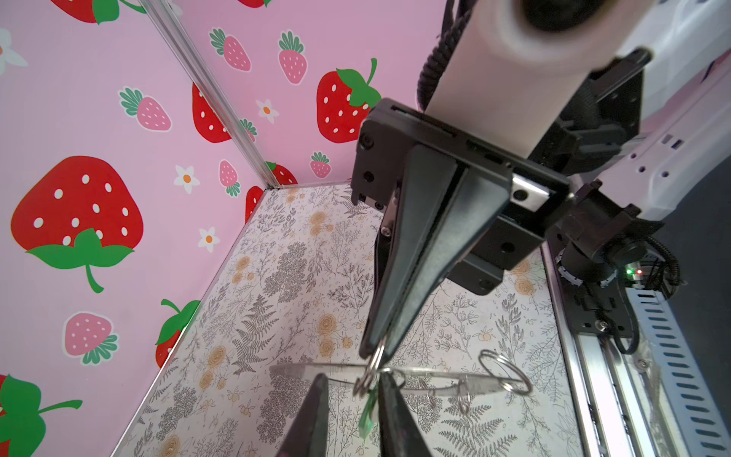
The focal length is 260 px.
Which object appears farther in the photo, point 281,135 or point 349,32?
point 281,135

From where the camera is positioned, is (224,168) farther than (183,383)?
Yes

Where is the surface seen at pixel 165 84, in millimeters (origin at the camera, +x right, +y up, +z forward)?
(-429, 330, 579)

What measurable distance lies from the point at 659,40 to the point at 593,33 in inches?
7.11

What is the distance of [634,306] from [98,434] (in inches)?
35.74

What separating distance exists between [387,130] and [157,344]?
0.681 metres

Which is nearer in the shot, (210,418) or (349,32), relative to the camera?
(210,418)

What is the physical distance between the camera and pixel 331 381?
42.6 centimetres

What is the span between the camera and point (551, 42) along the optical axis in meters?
0.073

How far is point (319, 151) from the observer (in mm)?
745

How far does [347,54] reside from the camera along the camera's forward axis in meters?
0.537

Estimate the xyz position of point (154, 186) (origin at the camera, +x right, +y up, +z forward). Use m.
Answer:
(-0.437, 0.110, 0.559)

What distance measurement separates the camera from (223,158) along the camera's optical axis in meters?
0.721

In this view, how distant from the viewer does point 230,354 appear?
0.514m

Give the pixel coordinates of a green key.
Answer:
(367,413)

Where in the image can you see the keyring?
(308,371)

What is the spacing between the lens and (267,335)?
51.4 cm

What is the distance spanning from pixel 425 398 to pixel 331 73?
0.619 m

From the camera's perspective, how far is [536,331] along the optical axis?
15.04 inches
